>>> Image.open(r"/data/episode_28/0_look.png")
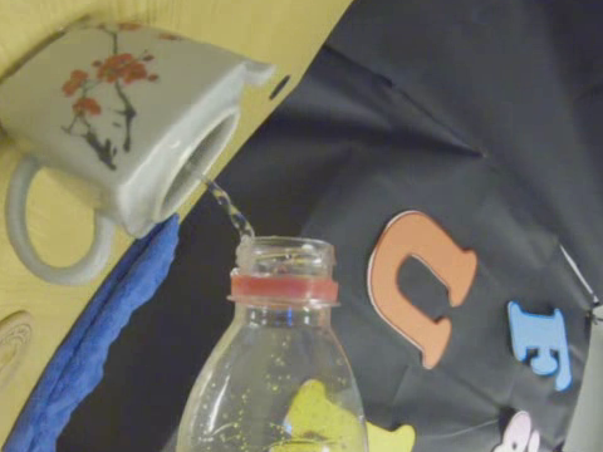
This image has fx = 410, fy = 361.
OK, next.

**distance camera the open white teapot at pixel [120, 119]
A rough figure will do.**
9 cm

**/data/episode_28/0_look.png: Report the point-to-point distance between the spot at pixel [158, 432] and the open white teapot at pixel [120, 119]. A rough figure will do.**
63 cm

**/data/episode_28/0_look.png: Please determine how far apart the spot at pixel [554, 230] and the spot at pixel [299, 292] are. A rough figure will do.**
137 cm

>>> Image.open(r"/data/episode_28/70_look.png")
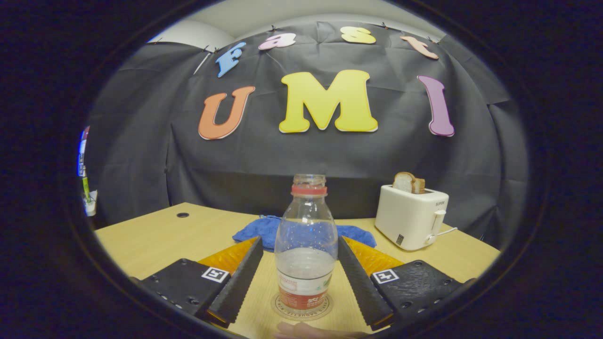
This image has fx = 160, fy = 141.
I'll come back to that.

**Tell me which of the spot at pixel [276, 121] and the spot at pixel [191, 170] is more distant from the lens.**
The spot at pixel [191, 170]

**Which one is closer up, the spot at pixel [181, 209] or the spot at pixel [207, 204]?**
The spot at pixel [181, 209]

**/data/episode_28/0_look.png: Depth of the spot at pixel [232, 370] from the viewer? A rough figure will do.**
10 cm

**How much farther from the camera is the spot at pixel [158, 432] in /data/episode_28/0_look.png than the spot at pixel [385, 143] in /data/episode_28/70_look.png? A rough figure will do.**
8 cm

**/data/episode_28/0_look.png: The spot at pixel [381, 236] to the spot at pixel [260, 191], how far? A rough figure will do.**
29 cm

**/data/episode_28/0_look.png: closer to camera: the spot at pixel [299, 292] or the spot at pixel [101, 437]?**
The spot at pixel [299, 292]

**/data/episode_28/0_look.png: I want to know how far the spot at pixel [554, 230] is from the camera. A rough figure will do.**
117 cm

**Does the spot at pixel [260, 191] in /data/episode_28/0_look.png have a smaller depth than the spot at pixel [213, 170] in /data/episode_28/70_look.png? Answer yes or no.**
No

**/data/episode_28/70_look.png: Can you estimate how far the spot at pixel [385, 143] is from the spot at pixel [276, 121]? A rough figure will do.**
42 cm

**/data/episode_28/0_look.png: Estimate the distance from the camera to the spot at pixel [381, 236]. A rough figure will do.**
87 cm

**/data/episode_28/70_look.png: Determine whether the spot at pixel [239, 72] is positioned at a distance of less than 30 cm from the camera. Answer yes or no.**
No

